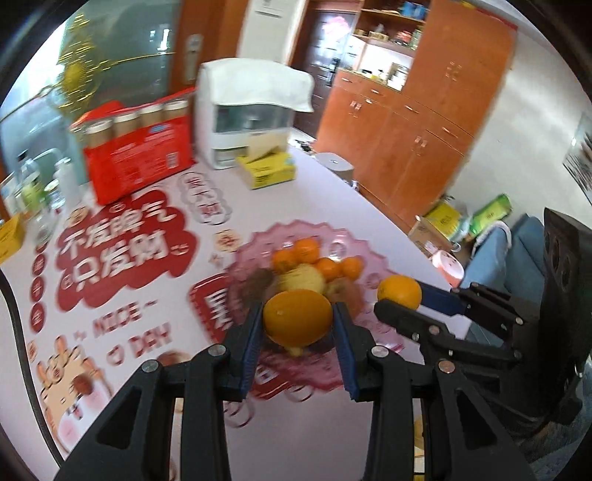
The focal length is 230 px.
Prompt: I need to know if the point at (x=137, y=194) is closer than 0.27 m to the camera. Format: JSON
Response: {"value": false}

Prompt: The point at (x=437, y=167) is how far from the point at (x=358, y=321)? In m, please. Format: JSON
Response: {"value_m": 1.61}

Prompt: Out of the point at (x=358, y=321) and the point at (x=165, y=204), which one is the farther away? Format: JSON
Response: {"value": "point at (x=165, y=204)"}

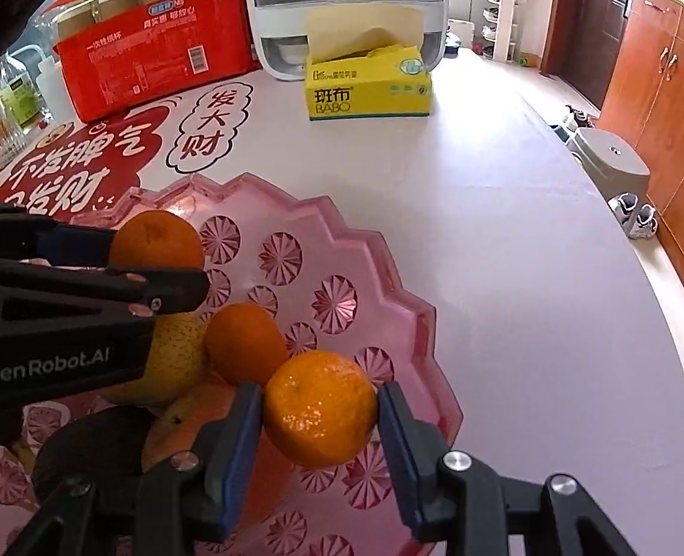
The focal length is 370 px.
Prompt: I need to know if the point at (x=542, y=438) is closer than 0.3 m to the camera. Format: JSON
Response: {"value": true}

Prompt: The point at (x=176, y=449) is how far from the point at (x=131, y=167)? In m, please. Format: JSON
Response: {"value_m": 0.34}

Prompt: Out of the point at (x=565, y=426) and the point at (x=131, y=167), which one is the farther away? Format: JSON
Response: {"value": "point at (x=131, y=167)"}

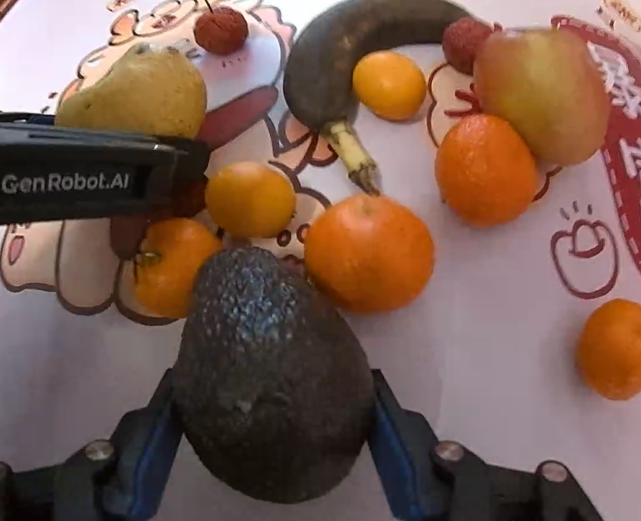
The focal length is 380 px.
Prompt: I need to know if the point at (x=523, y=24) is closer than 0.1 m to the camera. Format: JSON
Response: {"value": false}

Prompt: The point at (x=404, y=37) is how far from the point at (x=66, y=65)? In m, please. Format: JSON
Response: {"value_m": 0.26}

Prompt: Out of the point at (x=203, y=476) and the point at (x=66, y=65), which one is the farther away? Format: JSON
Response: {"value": "point at (x=66, y=65)"}

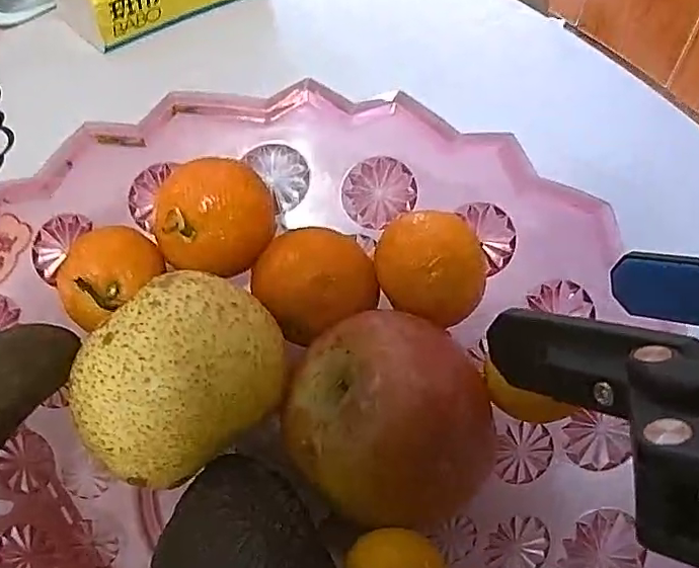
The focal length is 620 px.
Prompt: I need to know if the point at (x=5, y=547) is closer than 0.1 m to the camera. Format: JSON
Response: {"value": false}

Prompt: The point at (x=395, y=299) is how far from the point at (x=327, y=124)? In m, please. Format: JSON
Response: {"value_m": 0.08}

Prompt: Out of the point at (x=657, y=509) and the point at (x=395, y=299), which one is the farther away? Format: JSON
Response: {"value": "point at (x=395, y=299)"}

